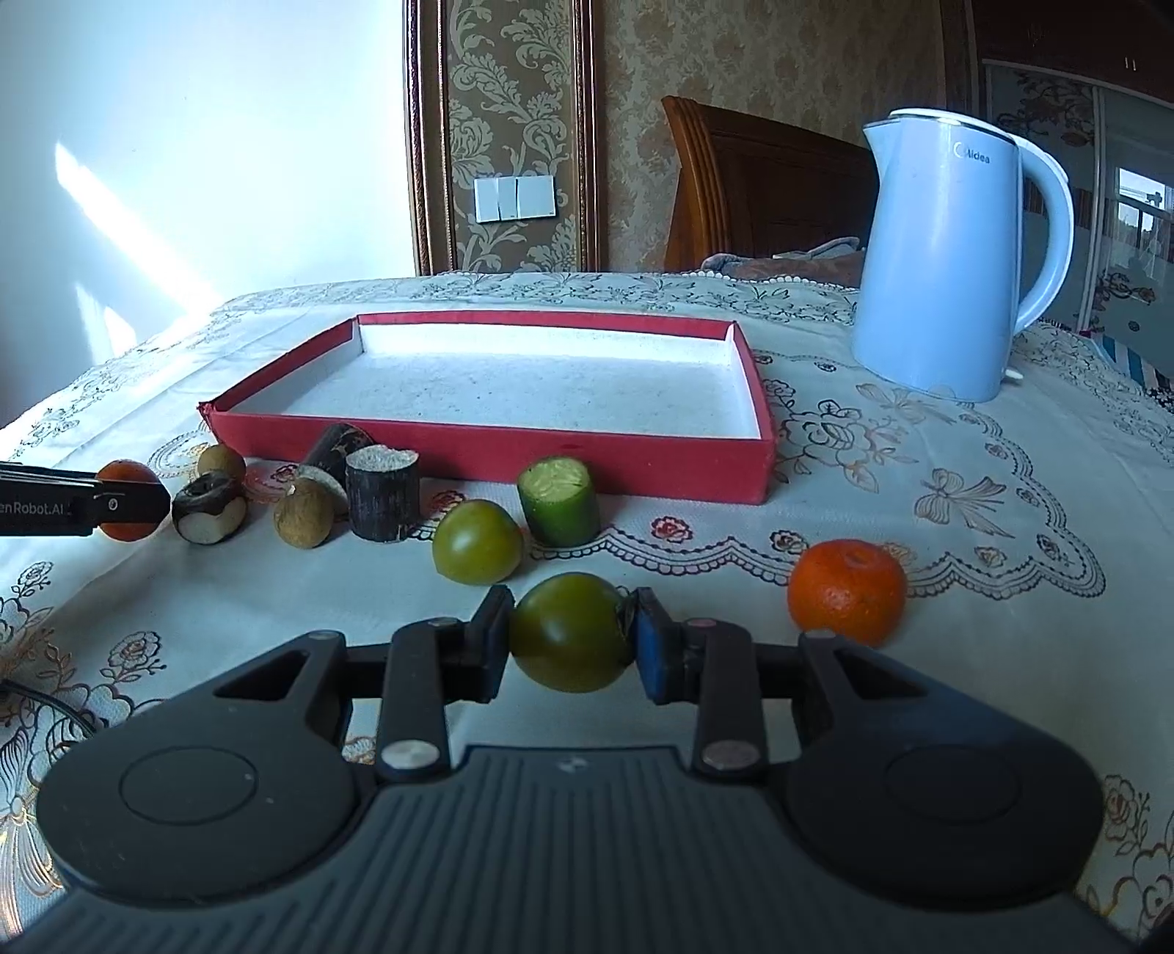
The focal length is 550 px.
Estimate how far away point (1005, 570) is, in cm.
18.8
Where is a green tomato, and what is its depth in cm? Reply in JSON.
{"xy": [569, 643], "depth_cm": 12.0}
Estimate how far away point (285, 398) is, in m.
0.355
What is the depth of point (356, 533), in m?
0.228
